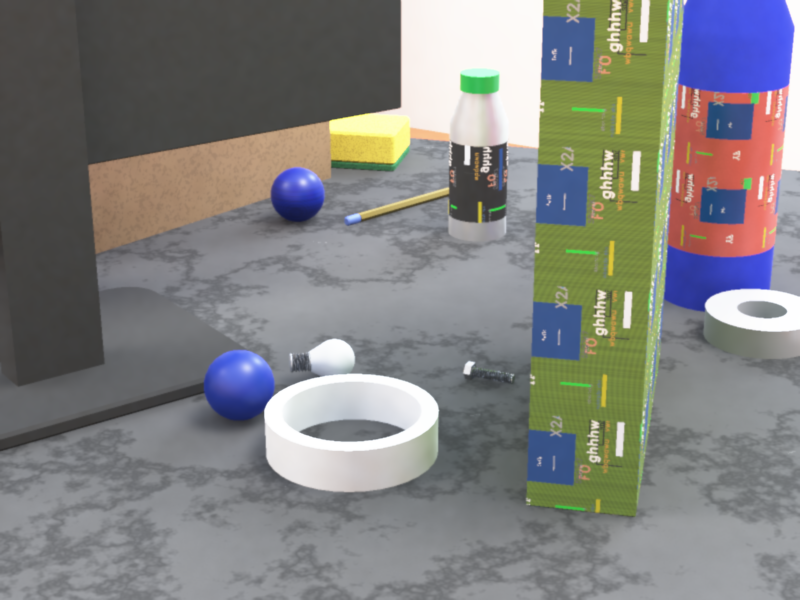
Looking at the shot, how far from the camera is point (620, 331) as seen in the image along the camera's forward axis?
0.700 meters

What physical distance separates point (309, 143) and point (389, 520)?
1.885 feet

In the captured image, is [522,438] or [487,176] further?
[487,176]

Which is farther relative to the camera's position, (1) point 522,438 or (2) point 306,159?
(2) point 306,159

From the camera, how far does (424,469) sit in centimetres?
77.8

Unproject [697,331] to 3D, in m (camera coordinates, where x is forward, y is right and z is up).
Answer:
(0.957, 0.193, -0.020)

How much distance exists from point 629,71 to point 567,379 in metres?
0.154

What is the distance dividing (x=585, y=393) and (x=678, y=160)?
30.3 cm

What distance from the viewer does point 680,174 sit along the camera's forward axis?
3.180 ft

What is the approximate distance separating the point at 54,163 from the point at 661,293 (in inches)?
13.96

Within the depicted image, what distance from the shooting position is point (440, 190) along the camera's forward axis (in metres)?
1.221

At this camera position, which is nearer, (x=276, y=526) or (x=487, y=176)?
(x=276, y=526)

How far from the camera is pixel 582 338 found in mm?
705

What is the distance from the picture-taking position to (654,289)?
741mm

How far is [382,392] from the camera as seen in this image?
0.827 m

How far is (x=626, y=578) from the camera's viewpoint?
26.85 inches

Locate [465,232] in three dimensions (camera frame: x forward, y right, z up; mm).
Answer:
(1122, 50, 51)
